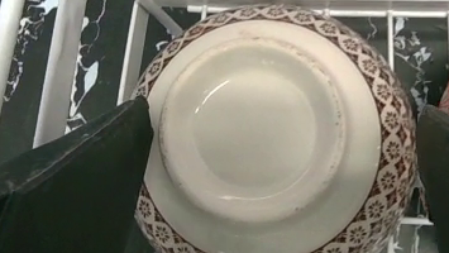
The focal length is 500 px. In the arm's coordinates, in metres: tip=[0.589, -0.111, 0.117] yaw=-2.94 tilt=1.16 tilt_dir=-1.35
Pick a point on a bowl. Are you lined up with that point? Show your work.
Bowl: pixel (283, 165)
Going straight down, the gripper lands at: (280, 116)
Error right in the image ≈ 0.001 m
Error up in the image ≈ -0.015 m
Image right, in the arm's axes = (cos(yaw), sin(yaw)) = (cos(-2.94), sin(-2.94)) = (-0.980, -0.200)
Image up, in the arm's axes = (-sin(yaw), cos(yaw)) = (0.200, -0.980)
Move = error right × image right + error up × image up = 0.001 × (-0.980, -0.200) + (-0.015) × (0.200, -0.980) = (-0.004, 0.014) m
Target = tip + move = (0.589, -0.111) + (-0.004, 0.014) = (0.585, -0.097) m
Length of the move = √((-0.004)² + 0.014²) = 0.015 m
Lined up (within 0.02 m)? 0.015 < 0.02, so yes
